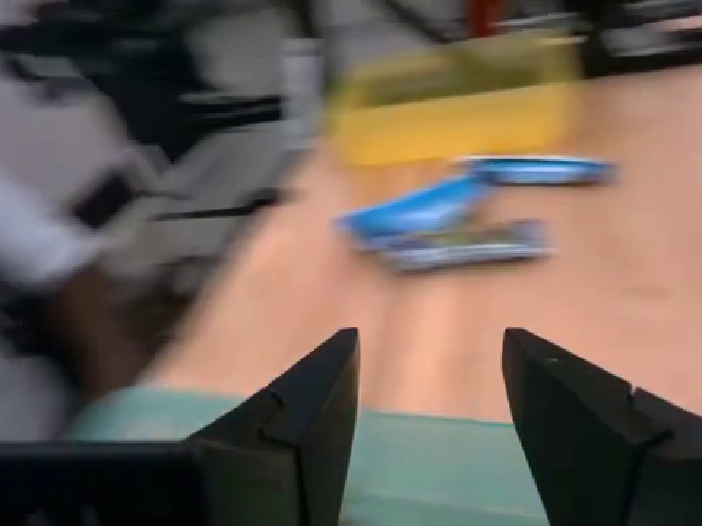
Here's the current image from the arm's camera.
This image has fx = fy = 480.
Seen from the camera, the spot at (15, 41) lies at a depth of 61.8 centimetres.
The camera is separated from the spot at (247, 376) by 34.1 centimetres.
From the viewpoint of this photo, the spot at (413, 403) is 28.4 centimetres away.
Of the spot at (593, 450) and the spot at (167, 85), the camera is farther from the spot at (167, 85).
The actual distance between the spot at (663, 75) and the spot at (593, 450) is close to 64.4 centimetres.
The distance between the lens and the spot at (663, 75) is 54.5 centimetres.
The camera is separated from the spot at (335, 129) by 52.3 centimetres.
